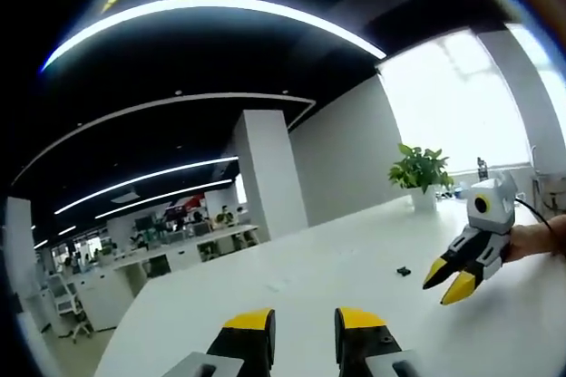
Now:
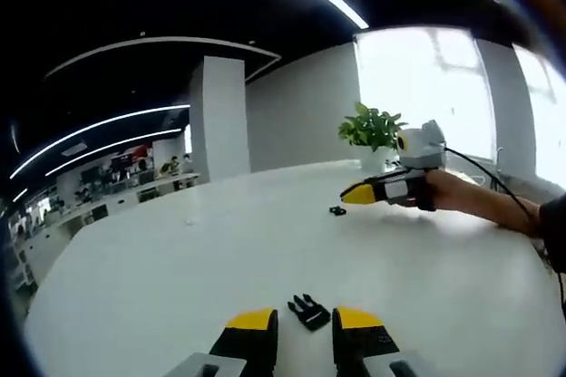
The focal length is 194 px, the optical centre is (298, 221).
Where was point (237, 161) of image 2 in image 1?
[292, 209]
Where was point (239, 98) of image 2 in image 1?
[284, 147]
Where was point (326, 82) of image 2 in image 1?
[363, 120]
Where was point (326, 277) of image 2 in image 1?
[401, 331]
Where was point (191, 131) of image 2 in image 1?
[244, 182]
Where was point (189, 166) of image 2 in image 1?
[245, 216]
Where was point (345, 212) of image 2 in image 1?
[410, 272]
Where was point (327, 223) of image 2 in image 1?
[397, 282]
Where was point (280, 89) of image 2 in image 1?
[322, 133]
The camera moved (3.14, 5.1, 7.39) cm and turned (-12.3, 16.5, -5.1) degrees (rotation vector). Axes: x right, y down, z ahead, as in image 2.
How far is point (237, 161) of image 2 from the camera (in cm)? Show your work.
Same point in image 1: (292, 209)
Lens distortion: small
Without the rotation = (292, 209) rotated by (12.3, -16.5, 5.1) degrees = (236, 161)
Parallax in x = 236 - 237 = -1 px, too small to triangulate
Estimated depth ≈ 317.8 cm
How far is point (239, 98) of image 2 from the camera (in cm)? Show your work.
Same point in image 1: (284, 147)
Lens distortion: too large to triangulate
Estimated depth ≈ 279.8 cm
